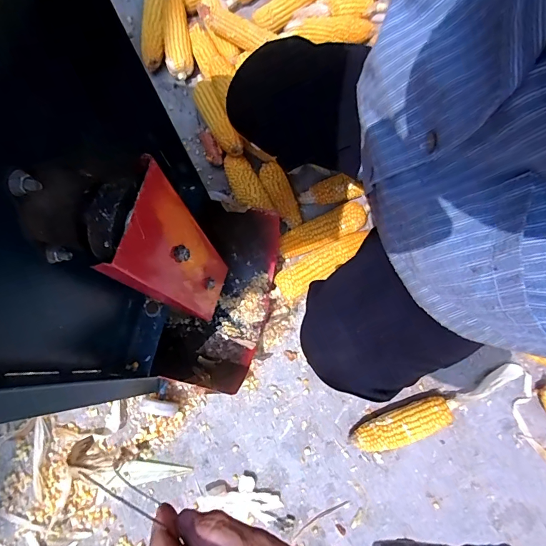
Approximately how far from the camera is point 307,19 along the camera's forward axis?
0.847m

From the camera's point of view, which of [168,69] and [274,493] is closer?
[274,493]

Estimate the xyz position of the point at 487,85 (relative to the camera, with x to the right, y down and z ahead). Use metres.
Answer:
(0.113, -0.098, 0.198)

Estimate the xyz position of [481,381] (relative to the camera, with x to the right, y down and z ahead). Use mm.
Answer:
(375, 195, 679)

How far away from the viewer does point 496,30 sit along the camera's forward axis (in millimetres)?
200

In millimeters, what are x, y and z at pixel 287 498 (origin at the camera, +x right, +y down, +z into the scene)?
(25, 392, 654)

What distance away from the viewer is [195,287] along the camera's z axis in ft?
2.309

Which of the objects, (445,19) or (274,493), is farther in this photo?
(274,493)

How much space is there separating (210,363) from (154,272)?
19.8 centimetres

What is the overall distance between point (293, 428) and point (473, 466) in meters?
0.315

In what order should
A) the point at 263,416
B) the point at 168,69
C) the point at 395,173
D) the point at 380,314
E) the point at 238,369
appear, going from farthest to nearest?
1. the point at 168,69
2. the point at 263,416
3. the point at 238,369
4. the point at 380,314
5. the point at 395,173

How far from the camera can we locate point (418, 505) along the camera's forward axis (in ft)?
2.111

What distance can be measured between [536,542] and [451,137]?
2.352ft

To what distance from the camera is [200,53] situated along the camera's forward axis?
0.833 metres

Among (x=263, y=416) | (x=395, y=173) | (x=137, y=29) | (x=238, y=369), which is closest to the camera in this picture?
(x=395, y=173)

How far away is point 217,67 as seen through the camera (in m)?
0.759

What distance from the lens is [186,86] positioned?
2.840ft

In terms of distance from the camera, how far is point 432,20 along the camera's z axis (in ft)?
0.790

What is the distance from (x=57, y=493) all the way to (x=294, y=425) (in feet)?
1.438

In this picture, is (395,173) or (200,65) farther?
(200,65)

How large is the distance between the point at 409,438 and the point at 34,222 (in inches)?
24.19

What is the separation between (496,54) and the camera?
19.9cm

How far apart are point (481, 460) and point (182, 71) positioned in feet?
3.195
